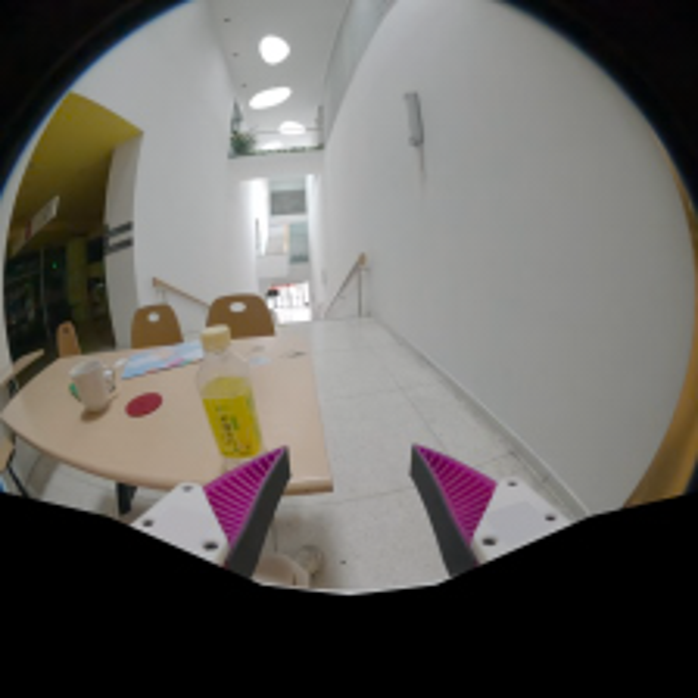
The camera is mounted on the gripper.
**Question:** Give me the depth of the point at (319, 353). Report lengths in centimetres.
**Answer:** 292.0 cm

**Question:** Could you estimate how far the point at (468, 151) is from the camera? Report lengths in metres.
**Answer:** 1.256 m

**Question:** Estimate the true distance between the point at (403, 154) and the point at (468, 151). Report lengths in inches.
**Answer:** 42.6 in

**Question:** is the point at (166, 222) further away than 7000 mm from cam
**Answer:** No

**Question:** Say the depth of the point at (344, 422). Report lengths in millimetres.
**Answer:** 1702 mm

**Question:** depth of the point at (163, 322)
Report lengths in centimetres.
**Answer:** 123.0 cm

